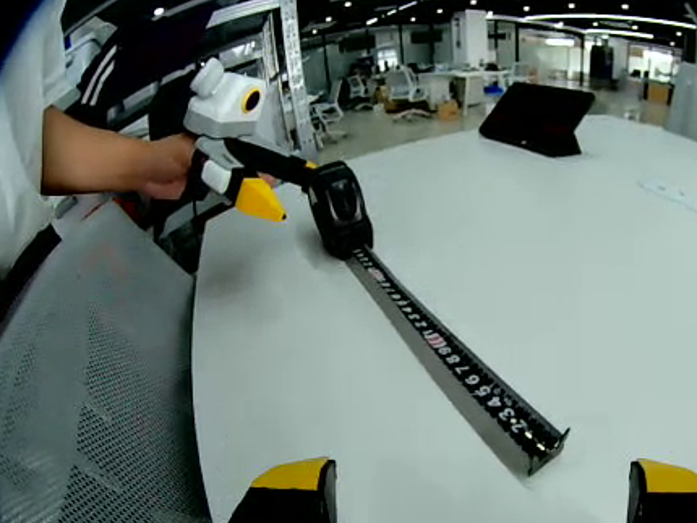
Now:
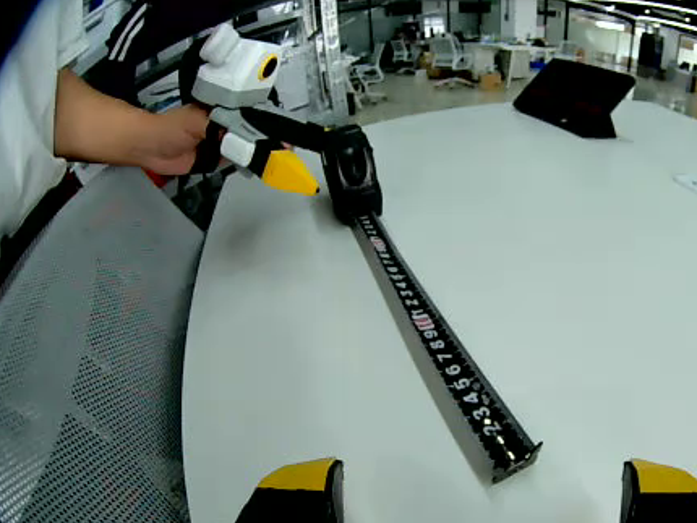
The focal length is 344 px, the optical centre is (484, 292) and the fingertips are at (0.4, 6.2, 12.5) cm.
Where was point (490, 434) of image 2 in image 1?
[518, 431]
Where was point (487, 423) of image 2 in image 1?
[513, 422]
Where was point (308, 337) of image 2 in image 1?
[321, 365]
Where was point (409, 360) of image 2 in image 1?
[426, 377]
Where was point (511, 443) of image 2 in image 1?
[539, 436]
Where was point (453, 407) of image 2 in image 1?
[479, 412]
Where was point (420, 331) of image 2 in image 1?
[435, 349]
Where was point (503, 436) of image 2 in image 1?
[530, 431]
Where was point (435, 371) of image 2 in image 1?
[456, 383]
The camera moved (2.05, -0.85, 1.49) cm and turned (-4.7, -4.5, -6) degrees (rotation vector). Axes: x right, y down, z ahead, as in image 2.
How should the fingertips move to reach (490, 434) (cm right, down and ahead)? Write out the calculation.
Match in image 1: (518, 431)
Lens distortion: small
Without the rotation = (518, 431) rotated by (4.7, 4.5, 6) degrees = (531, 404)
Disparity in x = 531 - 490 = 41 px
Pixels from centre = 531 - 484 = 47 px
Depth = (focal length · move right - pixels from centre · move ahead) / disparity = (344 · 2.05 - 47 · 1.49) / 41 = (705.2 - 70.03) / 41 = 635.17 / 41 = 15.5 cm
Right of the camera ≈ 0.3 cm
Down from the camera ≈ 6.9 cm
From the fingertips = (right, down, depth) - fingertips = (0.3, 6.9, 15.5) - (0.4, 6.2, 12.5) = (-0.1, 0.7, 3.0) cm
Between the fingers? no
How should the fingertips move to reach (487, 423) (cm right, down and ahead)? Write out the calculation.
Match in image 1: (513, 422)
Lens distortion: small
Without the rotation = (513, 422) rotated by (4.7, 4.5, 6) degrees = (527, 395)
Disparity in x = 527 - 487 = 40 px
Pixels from centre = 527 - 484 = 43 px
Depth = (focal length · move right - pixels from centre · move ahead) / disparity = (344 · 2.05 - 43 · 1.49) / 40 = (705.2 - 64.07) / 40 = 641.13 / 40 = 16.0 cm
Right of the camera ≈ 0.1 cm
Down from the camera ≈ 6.5 cm
From the fingertips = (right, down, depth) - fingertips = (0.1, 6.5, 16.0) - (0.4, 6.2, 12.5) = (-0.3, 0.3, 3.5) cm
Between the fingers? no
